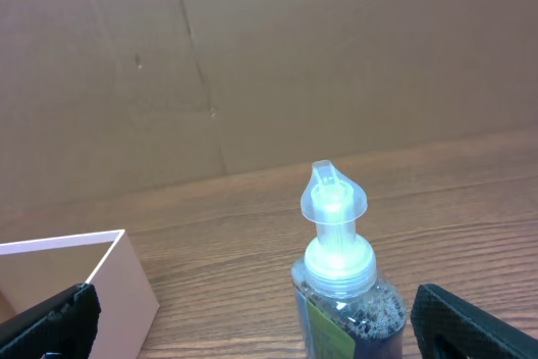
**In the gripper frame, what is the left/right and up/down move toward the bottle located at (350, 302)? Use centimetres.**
Go 5.6 cm right and 7.0 cm down.

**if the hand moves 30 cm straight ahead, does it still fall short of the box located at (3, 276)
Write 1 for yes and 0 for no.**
0

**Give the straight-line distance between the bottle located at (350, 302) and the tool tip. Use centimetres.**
About 11.5 cm from the bottle.

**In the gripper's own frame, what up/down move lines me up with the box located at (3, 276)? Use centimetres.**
You'd move 17.3 cm down.

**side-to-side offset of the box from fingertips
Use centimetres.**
27.3 cm left to line up with the box.

